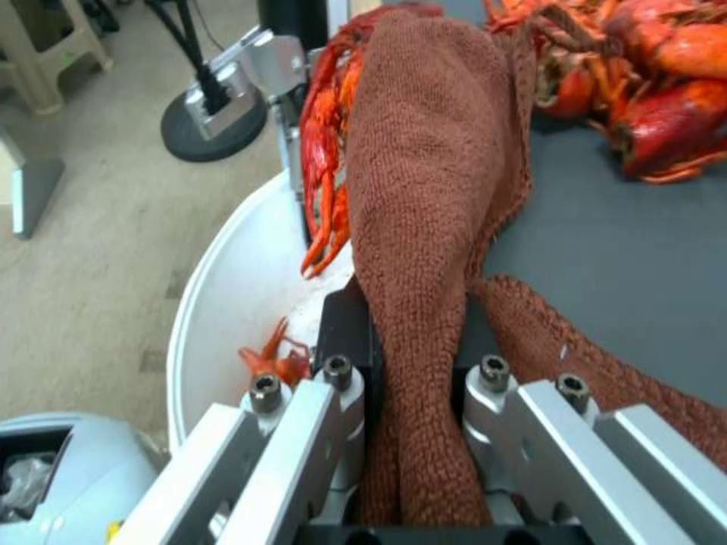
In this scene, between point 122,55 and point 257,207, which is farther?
point 122,55

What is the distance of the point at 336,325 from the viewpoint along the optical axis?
0.353 feet

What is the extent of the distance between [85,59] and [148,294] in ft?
4.005

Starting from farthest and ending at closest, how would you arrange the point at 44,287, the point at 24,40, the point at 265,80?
the point at 24,40 → the point at 44,287 → the point at 265,80

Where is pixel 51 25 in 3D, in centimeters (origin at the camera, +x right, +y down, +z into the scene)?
(-130.6, -78.4, 150.2)

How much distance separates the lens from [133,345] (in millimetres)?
911

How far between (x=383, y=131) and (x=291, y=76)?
0.151 metres

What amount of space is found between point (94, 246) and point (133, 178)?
0.239 m

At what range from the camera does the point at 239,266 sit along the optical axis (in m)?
0.284

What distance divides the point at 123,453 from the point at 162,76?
1.358 m

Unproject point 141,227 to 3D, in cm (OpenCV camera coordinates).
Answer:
(-68.8, -11.5, 111.5)

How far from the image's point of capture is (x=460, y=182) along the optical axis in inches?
4.71

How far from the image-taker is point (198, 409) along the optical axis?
0.223 m

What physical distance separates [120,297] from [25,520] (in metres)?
0.494

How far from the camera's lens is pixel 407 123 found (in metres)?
0.127

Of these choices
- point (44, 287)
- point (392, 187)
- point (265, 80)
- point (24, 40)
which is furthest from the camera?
point (24, 40)

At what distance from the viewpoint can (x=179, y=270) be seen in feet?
3.378

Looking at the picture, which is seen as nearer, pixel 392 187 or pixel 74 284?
pixel 392 187

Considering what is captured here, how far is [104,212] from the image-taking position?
3.766 feet

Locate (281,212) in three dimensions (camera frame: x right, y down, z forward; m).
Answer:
(-0.070, -0.040, 0.301)

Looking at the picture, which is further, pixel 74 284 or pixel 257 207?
pixel 74 284

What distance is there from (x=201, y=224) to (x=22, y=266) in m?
0.494

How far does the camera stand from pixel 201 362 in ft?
0.795
